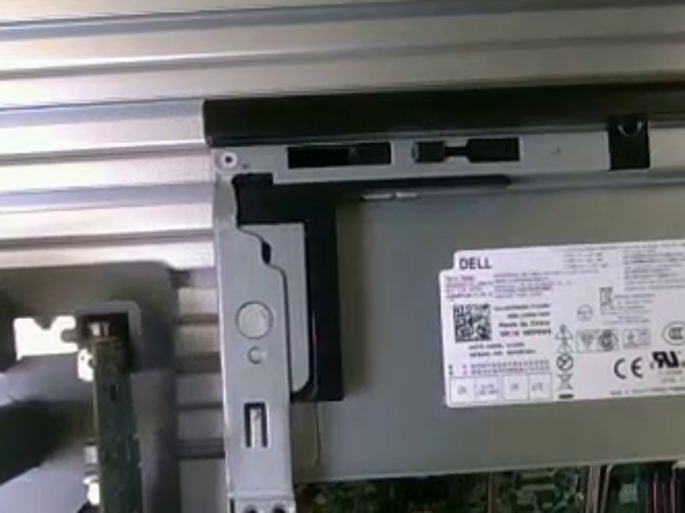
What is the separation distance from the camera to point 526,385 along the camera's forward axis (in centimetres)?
22.7

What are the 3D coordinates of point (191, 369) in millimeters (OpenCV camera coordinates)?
(-70, 52, 370)

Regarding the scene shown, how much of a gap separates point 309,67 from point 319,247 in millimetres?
196

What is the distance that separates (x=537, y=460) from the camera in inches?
8.87

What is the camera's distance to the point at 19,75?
37.7 cm

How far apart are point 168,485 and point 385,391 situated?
0.584 feet

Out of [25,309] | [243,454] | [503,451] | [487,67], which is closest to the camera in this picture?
[243,454]

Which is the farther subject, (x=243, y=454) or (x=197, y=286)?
(x=197, y=286)

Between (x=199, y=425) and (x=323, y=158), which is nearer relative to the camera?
(x=323, y=158)

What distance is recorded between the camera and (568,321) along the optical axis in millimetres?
230

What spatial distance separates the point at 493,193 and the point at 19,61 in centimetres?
25.0

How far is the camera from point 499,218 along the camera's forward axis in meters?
0.232

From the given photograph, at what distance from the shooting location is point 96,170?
1.231ft

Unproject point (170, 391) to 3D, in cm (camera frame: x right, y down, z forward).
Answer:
(-7.9, 6.2, 36.5)

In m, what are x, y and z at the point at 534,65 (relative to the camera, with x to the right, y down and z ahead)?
(0.087, -0.086, 0.399)

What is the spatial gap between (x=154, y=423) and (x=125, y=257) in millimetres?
77

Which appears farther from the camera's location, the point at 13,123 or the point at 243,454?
the point at 13,123

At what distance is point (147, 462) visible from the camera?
0.358m

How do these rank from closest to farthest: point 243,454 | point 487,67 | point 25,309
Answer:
point 243,454 → point 25,309 → point 487,67

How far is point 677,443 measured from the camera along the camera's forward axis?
23.0 cm

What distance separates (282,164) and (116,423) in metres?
0.146

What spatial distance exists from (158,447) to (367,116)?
20.7 centimetres

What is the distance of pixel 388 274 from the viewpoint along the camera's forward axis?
0.742 ft
